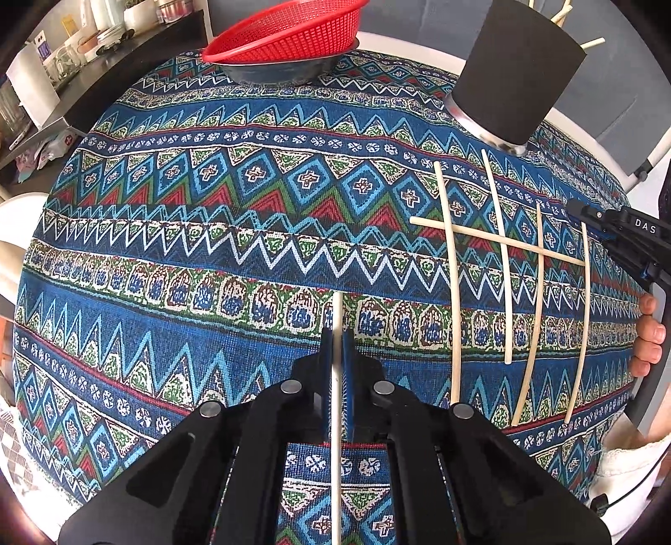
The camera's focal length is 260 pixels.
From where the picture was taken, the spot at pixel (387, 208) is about 16.1 centimetres away.
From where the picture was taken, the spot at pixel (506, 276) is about 15.2 centimetres away.
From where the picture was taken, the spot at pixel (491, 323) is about 14.1 centimetres away.
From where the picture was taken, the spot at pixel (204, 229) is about 14.6 centimetres away.
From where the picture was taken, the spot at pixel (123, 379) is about 10.7 centimetres away.
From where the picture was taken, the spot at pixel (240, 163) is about 16.5 centimetres away.
